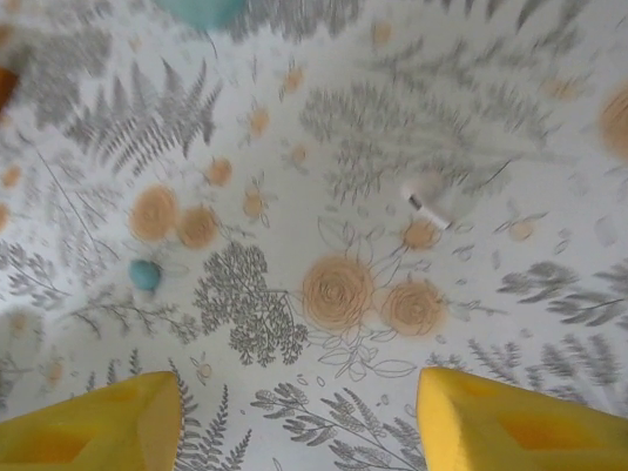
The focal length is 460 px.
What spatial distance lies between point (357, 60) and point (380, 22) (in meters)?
0.029

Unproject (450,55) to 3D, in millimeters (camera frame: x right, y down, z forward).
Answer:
(79, -104, 264)

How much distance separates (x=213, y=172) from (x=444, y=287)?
167 mm

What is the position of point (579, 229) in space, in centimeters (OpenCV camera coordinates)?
(12.3, -0.3, 21.7)

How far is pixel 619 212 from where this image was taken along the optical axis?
0.213 meters

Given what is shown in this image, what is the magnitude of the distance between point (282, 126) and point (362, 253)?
0.334ft

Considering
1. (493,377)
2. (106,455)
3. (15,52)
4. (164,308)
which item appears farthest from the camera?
(15,52)

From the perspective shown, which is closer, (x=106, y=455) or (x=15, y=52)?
(x=106, y=455)

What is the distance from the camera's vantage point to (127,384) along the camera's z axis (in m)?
0.084

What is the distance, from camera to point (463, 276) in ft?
0.759

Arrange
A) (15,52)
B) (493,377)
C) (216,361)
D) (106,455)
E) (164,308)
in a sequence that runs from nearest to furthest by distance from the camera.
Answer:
1. (106,455)
2. (493,377)
3. (216,361)
4. (164,308)
5. (15,52)

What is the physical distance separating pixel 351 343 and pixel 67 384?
0.204m

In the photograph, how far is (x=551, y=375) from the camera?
20.7 cm

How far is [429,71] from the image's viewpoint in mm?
266

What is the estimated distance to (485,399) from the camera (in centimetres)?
7.7

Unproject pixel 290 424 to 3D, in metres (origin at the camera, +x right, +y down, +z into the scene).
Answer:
(-0.013, 0.099, 0.244)

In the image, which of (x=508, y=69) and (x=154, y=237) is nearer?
(x=508, y=69)

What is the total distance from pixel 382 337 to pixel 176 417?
0.522 feet

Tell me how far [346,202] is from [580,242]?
0.385 ft

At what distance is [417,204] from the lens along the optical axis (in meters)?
0.236

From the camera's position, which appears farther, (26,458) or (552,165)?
(552,165)

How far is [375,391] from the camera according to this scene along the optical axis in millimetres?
233

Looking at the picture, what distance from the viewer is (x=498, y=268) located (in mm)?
226
